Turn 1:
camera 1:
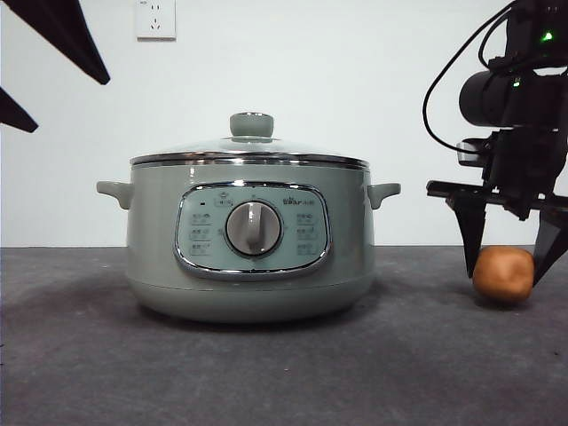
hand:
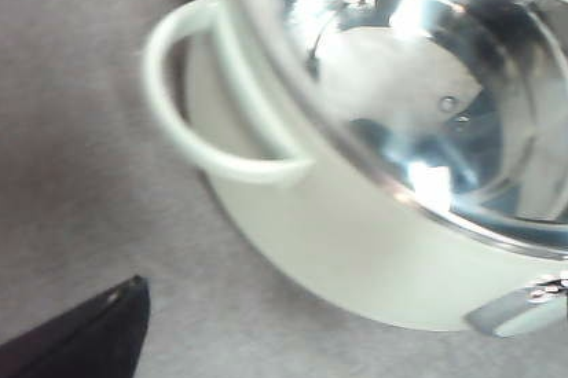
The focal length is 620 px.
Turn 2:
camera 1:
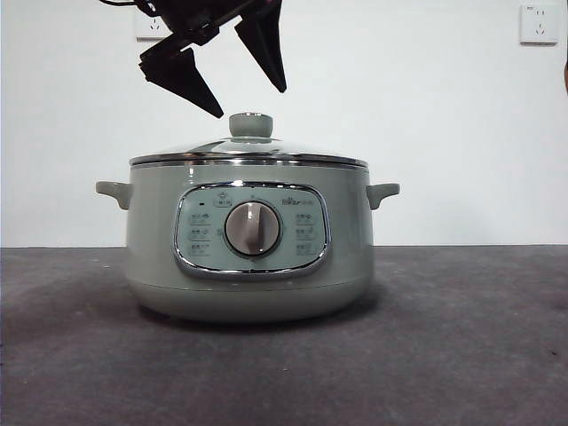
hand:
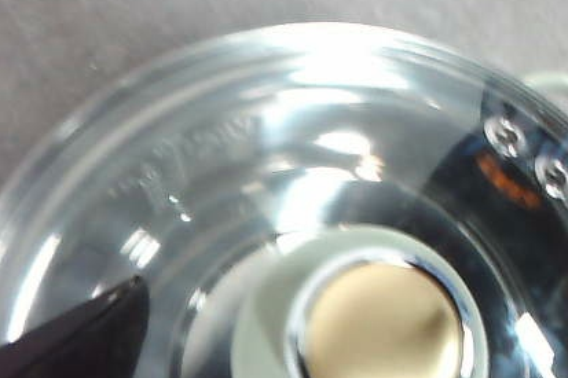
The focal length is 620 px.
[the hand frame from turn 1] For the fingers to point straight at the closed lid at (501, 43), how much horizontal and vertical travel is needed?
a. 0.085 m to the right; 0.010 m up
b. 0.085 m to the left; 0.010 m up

a.

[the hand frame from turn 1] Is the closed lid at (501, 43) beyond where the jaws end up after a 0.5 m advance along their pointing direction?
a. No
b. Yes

a.

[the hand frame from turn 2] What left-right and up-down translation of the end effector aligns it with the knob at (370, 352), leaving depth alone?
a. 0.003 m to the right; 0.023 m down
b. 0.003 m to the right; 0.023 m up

a.

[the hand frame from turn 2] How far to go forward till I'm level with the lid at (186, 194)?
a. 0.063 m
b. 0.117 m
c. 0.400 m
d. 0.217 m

b.

